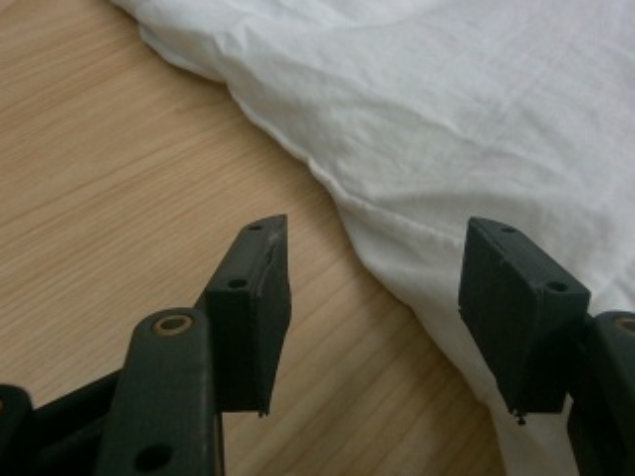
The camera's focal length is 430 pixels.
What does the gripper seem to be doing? It seems to be getting ready to grasp the edge of a white cloth.
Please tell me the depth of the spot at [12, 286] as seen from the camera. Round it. Around 15 centimetres.
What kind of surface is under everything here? A light wood-grain surface
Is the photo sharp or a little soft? A little soft and grainy
